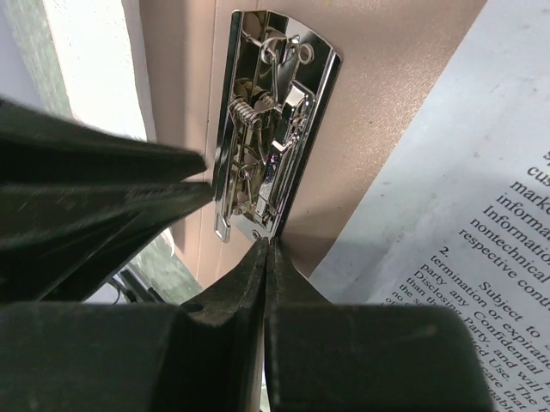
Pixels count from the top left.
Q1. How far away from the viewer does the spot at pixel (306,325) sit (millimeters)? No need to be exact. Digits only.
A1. 33

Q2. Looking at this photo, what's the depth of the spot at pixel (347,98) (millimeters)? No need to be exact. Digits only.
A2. 91

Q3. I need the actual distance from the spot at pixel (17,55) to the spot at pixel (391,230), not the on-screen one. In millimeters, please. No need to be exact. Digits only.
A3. 578

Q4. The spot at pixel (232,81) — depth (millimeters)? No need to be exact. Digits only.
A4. 122

